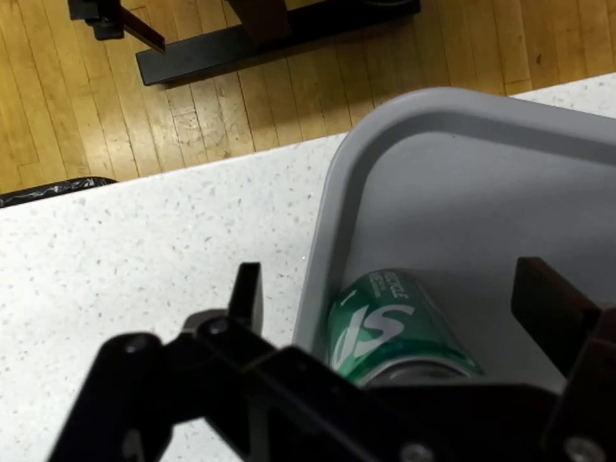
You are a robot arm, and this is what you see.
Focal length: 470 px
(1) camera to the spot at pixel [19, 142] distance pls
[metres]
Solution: Depth: 1.22 metres.
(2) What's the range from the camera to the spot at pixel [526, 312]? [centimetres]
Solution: About 15 centimetres from the camera.
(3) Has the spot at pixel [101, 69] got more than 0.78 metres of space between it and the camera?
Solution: yes
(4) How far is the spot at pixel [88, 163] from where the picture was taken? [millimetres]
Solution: It's 1212 millimetres away.
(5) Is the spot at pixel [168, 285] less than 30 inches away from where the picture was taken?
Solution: yes
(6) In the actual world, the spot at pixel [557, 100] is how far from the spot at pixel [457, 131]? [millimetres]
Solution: That's roughly 56 millimetres.
